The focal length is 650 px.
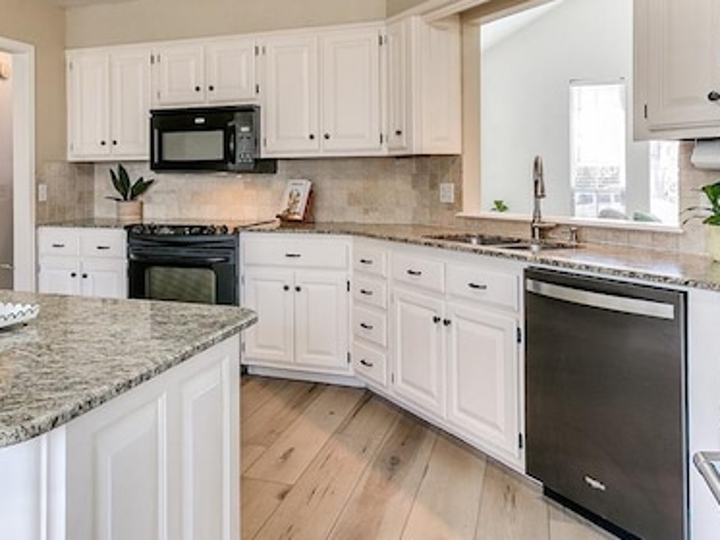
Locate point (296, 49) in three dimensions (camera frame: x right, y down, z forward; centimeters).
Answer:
(-39, -136, 387)

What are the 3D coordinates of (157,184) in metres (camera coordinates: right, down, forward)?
(-1.47, -0.62, 4.53)

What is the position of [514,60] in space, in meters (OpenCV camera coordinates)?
(1.28, -1.76, 5.43)

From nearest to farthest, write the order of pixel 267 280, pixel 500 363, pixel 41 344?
pixel 41 344 < pixel 500 363 < pixel 267 280

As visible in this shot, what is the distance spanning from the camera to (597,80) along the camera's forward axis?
5.12 m

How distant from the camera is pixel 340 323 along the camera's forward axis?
146 inches

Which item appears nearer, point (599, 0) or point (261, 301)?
point (261, 301)

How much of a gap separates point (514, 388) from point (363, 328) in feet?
3.70

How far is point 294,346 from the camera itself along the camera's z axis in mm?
3787

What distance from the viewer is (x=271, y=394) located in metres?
3.66

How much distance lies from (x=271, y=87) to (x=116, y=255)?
56.5 inches

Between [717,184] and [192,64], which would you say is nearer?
[717,184]

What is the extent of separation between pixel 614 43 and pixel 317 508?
13.7ft

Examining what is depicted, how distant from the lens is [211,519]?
1351mm

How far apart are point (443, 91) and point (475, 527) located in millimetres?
2225

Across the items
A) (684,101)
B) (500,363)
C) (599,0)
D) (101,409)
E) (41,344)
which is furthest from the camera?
(599,0)

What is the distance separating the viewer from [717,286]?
1.95 metres

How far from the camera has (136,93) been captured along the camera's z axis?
4197 mm

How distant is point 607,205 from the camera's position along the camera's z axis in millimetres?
5040

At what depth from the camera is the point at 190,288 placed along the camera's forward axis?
380cm

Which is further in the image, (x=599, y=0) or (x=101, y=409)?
(x=599, y=0)

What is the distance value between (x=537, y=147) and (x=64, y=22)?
380 centimetres

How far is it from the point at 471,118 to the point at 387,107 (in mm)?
491
